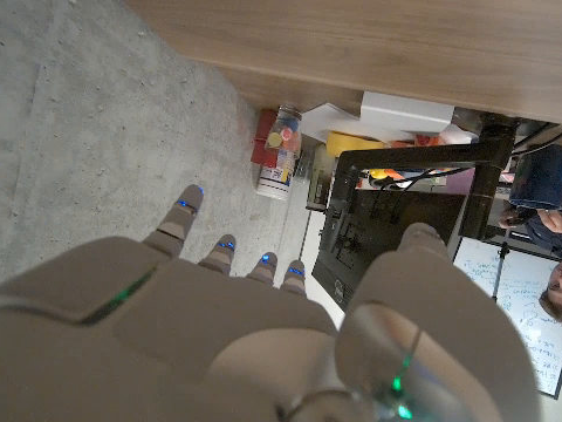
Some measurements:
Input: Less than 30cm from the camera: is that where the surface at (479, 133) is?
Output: no
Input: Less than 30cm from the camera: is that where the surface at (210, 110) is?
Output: no
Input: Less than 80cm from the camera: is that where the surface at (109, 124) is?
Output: yes
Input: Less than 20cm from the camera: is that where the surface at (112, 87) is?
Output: no
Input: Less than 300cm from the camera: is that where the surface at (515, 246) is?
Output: yes
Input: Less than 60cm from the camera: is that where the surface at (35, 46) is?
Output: yes
